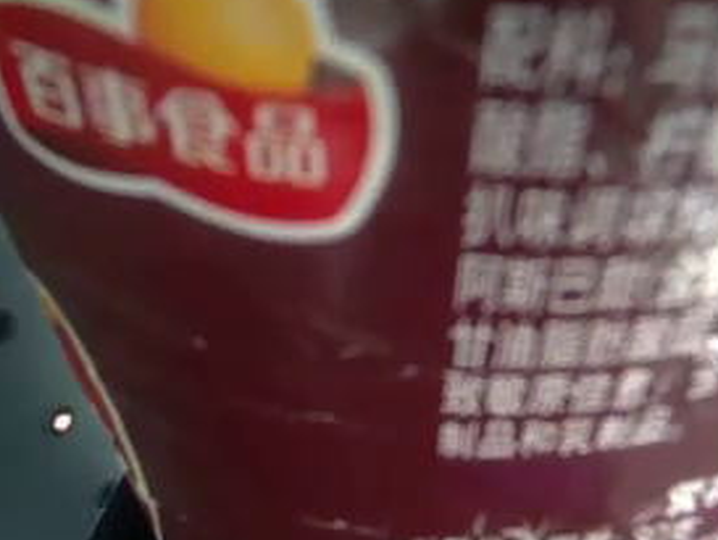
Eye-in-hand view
### Work out how far pixel column 67, row 454 is from the camera's viewpoint. Reply in plain English.
It's about 13.9 centimeters away.

### Depth reading at pixel column 9, row 285? Reply in plain English.
About 11.8 centimeters from the camera.

### Find the real distance, not the image one, between pixel column 38, row 399 and pixel column 9, row 285. Reply in plain English.
~2.1 centimeters

### Estimate depth: pixel column 72, row 483. Reply in plain English.
Approximately 14.3 centimeters.

### Tell me how far into the scene pixel column 38, row 399 sits, measured from the camera. Reply in plain English.
Close to 12.9 centimeters.

